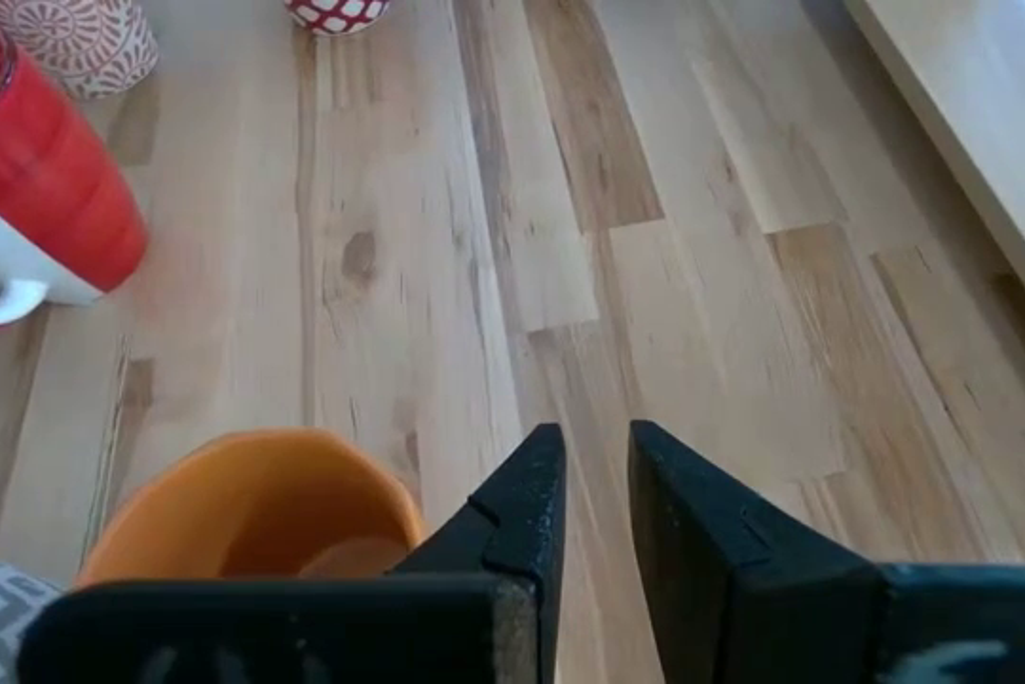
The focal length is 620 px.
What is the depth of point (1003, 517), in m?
0.235
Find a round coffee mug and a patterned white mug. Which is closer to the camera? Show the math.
Round coffee mug: at (276, 504), depth: about 19.5 cm
Patterned white mug: at (86, 38), depth: about 33.9 cm
Depths: 19.5 < 33.9
Answer: round coffee mug
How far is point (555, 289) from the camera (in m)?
0.292
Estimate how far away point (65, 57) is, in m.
0.341
